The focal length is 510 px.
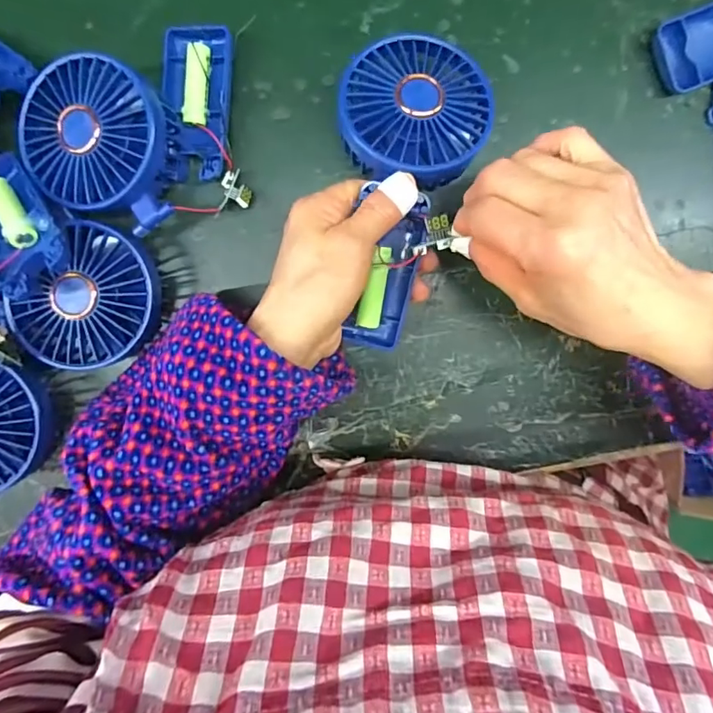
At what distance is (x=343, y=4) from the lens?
307 mm

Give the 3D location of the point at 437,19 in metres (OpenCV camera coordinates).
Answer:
(0.053, -0.220, 0.307)

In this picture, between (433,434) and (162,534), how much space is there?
175 mm

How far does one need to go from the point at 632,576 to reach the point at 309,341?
6.98 inches

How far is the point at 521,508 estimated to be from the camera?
25.5 centimetres

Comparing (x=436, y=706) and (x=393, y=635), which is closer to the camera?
(x=436, y=706)

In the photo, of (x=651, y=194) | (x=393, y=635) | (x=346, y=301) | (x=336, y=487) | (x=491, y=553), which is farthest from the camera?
(x=651, y=194)

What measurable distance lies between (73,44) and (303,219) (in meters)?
0.209

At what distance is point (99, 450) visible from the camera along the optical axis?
0.272 meters

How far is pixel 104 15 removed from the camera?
12.14 inches

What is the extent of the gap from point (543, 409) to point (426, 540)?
5.99 inches

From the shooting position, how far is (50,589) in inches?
10.38

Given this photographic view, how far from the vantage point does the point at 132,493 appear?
265 mm

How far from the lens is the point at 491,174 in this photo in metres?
0.236

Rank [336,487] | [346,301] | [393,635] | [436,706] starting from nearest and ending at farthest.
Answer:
1. [436,706]
2. [393,635]
3. [346,301]
4. [336,487]

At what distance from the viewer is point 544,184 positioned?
0.223 metres

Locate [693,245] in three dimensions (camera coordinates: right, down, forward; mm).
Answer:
(223, -75, 328)

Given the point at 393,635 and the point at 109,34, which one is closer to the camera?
the point at 393,635

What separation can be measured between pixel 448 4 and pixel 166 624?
368 millimetres

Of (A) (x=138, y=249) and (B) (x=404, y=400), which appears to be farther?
(B) (x=404, y=400)

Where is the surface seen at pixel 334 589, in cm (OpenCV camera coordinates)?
(-0.9, 9.2, 21.7)

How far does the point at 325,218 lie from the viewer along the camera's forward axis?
26.3 centimetres

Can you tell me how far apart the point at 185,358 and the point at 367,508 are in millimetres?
116
